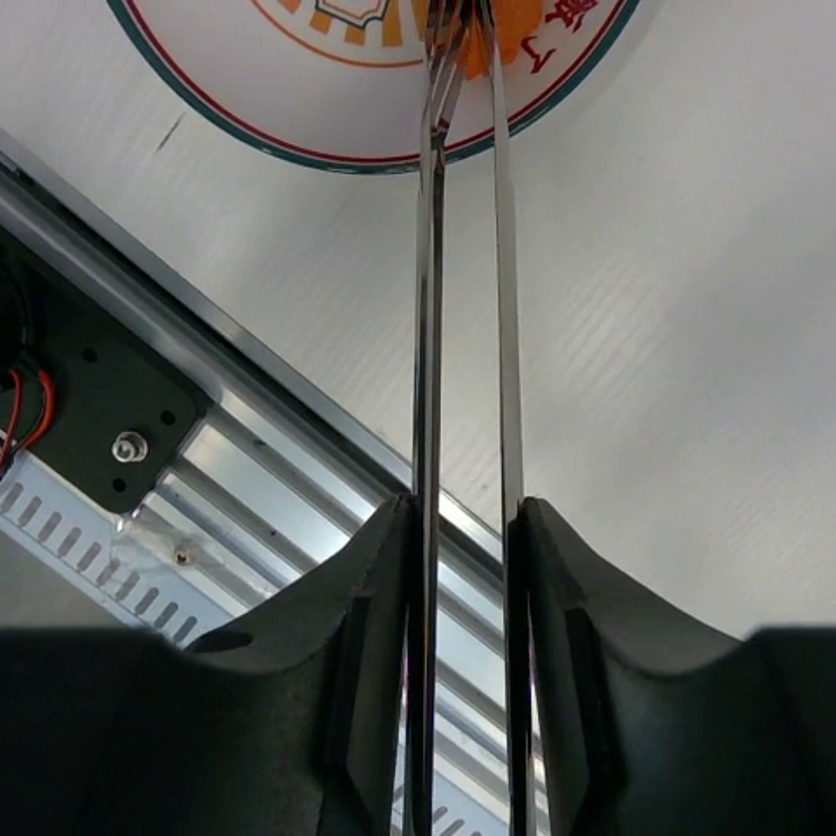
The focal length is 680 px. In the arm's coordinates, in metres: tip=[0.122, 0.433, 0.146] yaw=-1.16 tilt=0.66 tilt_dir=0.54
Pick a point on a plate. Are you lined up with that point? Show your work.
Plate: pixel (316, 82)
Spot straight below the gripper: (505, 404)
Error right in the image ≈ -0.067 m
Error up in the image ≈ 0.120 m
Image right, in the arm's axes = (cos(yaw), sin(yaw)) = (cos(-1.16), sin(-1.16)) = (0.399, -0.917)
Image up, in the arm's axes = (-sin(yaw), cos(yaw)) = (0.917, 0.399)
Move = error right * image right + error up * image up = -0.067 * (0.399, -0.917) + 0.120 * (0.917, 0.399) = (0.083, 0.109) m
Target = tip + move = (0.122, 0.433) + (0.083, 0.109) = (0.205, 0.542) m
Length of the move = sqrt(0.083^2 + 0.109^2) = 0.137 m
Lined up (within 0.02 m)? 0.137 >= 0.02, so no
